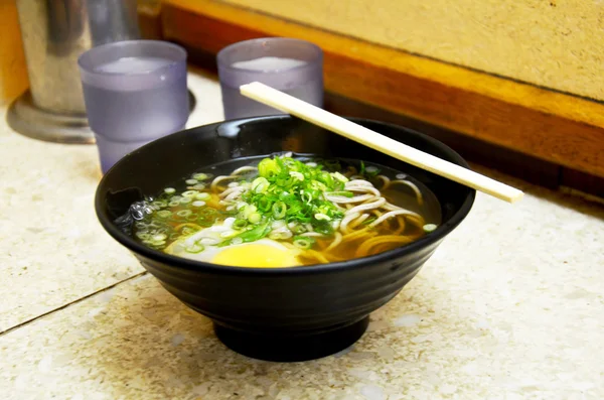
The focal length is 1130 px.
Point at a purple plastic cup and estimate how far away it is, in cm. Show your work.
Position in the image: (133, 95)
Endpoints: (101, 168), (158, 41)
Size in pixels = √((158 − 101)² + (168 − 41)²) = 139 px
Real size ≈ 9.4 cm
Distance from the camera = focal length × real size ÷ size in pixels = 1130 × 9.4 ÷ 139 = 76.4 cm
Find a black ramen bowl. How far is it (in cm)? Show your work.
Position in the image: (277, 291)
Endpoints: (96, 204), (419, 267)
Size in pixels = √((419 − 96)² + (267 − 204)²) = 329 px
Real size ≈ 15.4 cm
Distance from the camera = focal length × real size ÷ size in pixels = 1130 × 15.4 ÷ 329 = 52.9 cm
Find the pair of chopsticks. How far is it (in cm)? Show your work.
Position in the image: (379, 140)
Endpoints: (242, 86), (519, 198)
Size in pixels = √((519 − 242)² + (198 − 86)²) = 299 px
Real size ≈ 15.6 cm
Distance from the camera = focal length × real size ÷ size in pixels = 1130 × 15.6 ÷ 299 = 59.0 cm
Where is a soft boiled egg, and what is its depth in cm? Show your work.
Position in the image: (234, 252)
Endpoints: (170, 245), (297, 257)
Size in pixels = √((297 − 170)² + (257 − 245)²) = 128 px
Real size ≈ 6.3 cm
Distance from the camera = focal length × real size ÷ size in pixels = 1130 × 6.3 ÷ 128 = 55.6 cm
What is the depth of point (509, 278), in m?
0.64
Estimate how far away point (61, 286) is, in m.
0.65
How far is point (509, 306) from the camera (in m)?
0.61
